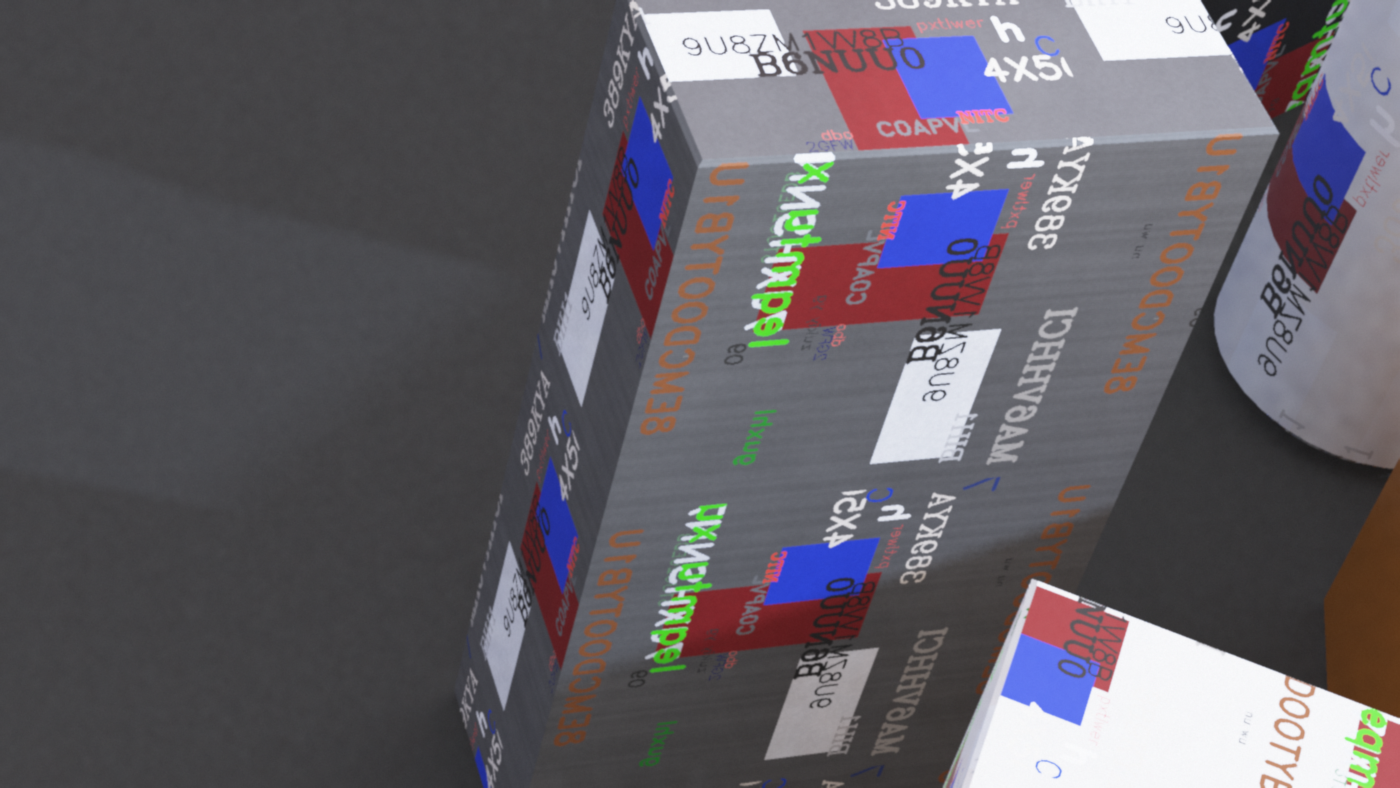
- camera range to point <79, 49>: 0.685 m
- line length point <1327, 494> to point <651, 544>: 0.218 m
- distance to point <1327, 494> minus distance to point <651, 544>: 0.167 m
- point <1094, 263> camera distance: 0.481 m
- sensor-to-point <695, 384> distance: 0.475 m
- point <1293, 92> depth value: 0.750 m
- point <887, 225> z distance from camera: 0.461 m
